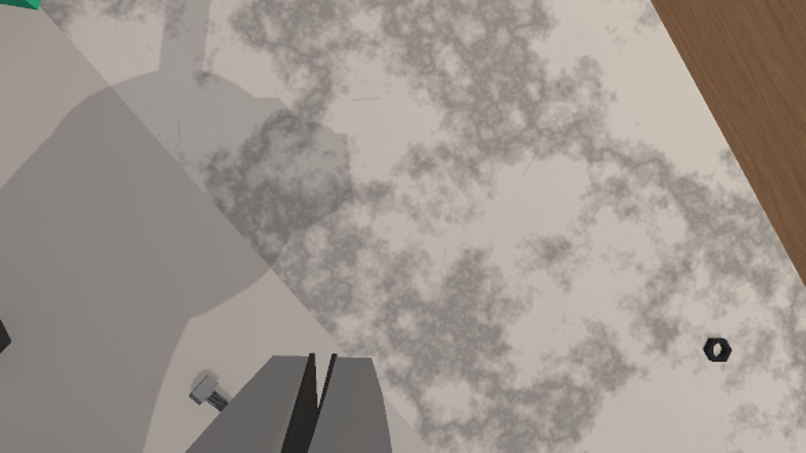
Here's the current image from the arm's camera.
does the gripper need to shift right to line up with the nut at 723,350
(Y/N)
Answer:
Y
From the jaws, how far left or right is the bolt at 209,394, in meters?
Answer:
left by 0.069m
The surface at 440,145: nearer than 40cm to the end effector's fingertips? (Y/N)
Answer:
Y
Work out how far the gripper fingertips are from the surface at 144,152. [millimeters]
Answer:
198mm
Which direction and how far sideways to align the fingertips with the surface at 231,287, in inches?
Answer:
left by 2.6in
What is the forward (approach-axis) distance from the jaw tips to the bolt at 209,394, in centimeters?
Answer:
12.4cm
